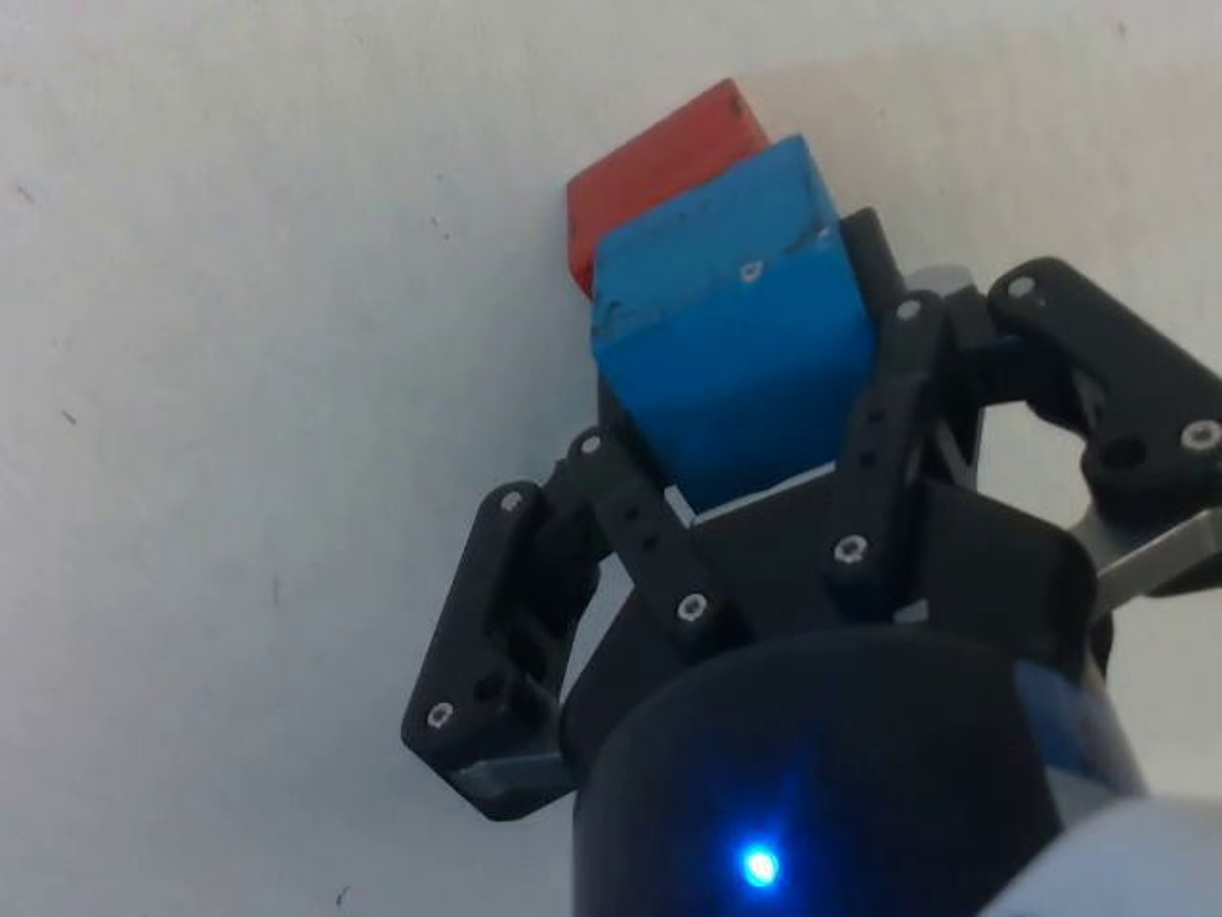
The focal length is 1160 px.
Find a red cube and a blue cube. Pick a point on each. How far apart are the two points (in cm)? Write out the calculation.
Red cube: pixel (659, 170), depth ≈ 27.1 cm
Blue cube: pixel (736, 325), depth ≈ 19.9 cm
Gap in the image plane ≈ 4.7 cm
Depth gap = 27.1 - 19.9 = 7.2 cm
Straight-line distance = √(gap in the image plane² + depth gap²) = √(4.7² + 7.2²) = 8.6 cm
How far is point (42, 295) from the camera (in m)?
0.319
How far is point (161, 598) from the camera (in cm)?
38.6
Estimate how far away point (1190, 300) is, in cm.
33.1
